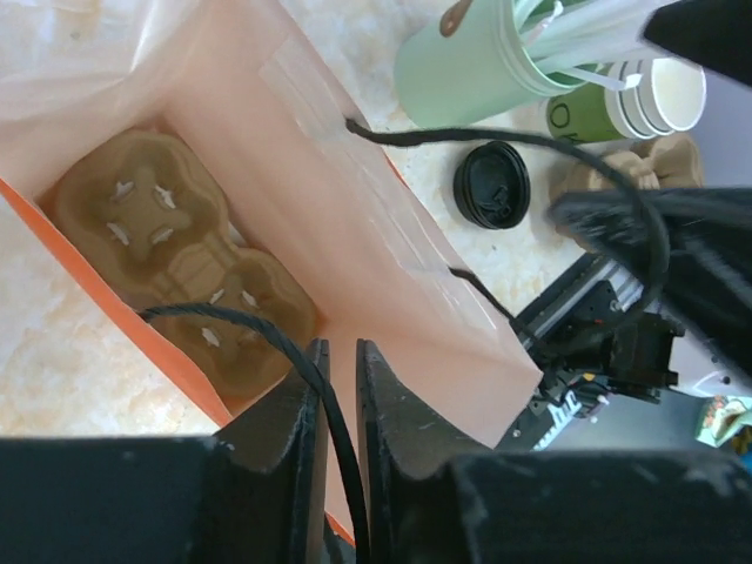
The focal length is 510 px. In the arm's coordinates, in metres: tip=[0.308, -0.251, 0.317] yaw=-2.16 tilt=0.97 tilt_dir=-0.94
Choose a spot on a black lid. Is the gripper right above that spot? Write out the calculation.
Black lid: at (490, 175)
Going straight down, the gripper lands at: (180, 311)
Error right in the picture ~ 0.317 m
Error up in the picture ~ 0.142 m
Picture right, in the arm's axes = (cos(yaw), sin(yaw)) = (cos(-2.16), sin(-2.16)) = (-0.556, -0.831)
Picture up, in the arm's axes = (-sin(yaw), cos(yaw)) = (0.831, -0.556)
Move = error right * picture right + error up * picture up = 0.317 * (-0.556, -0.831) + 0.142 * (0.831, -0.556) = (-0.058, -0.342) m
Target = tip + move = (0.308, -0.251) + (-0.058, -0.342) = (0.250, -0.593) m
Length of the move = sqrt((-0.058)**2 + (-0.342)**2) = 0.347 m
Lined up (within 0.02 m)? 0.347 >= 0.02, so no
